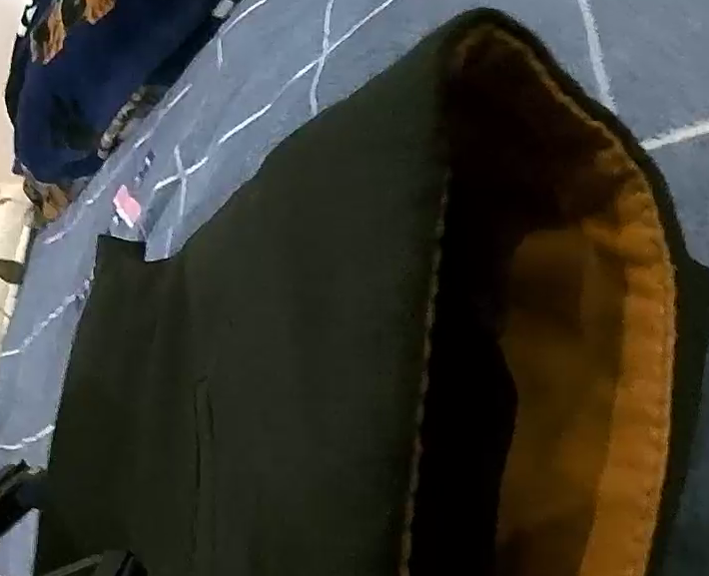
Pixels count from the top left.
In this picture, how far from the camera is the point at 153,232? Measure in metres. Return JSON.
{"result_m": 0.366}
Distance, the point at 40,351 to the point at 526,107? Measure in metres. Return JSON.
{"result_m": 0.572}
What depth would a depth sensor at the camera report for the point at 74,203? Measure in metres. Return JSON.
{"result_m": 0.661}
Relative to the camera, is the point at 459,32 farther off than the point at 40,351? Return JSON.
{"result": false}
